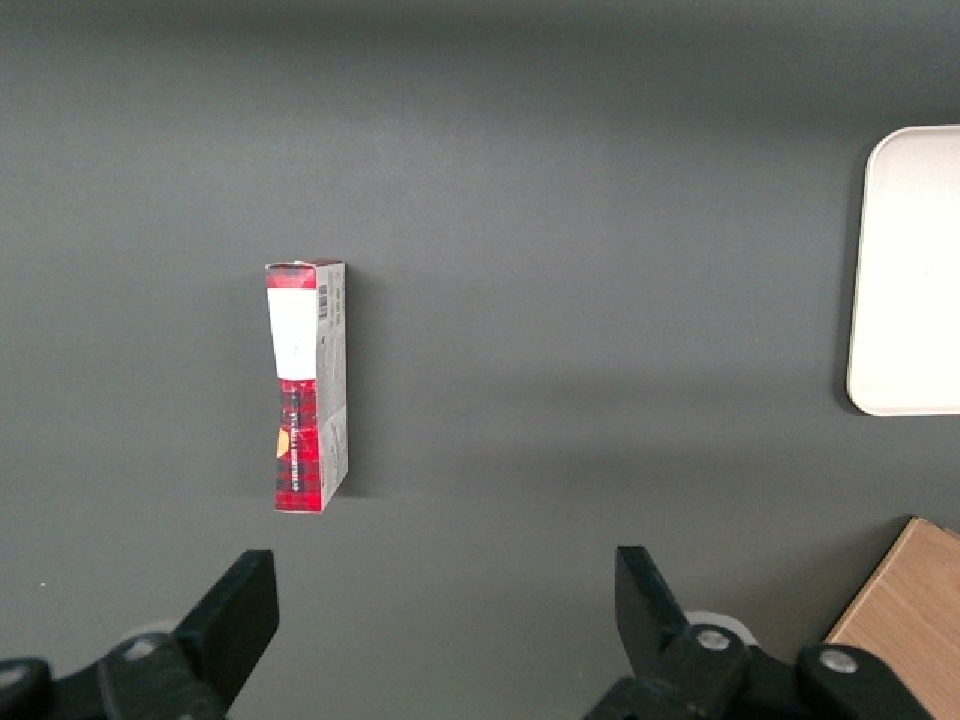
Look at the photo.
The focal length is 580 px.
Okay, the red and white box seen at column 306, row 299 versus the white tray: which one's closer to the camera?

the red and white box

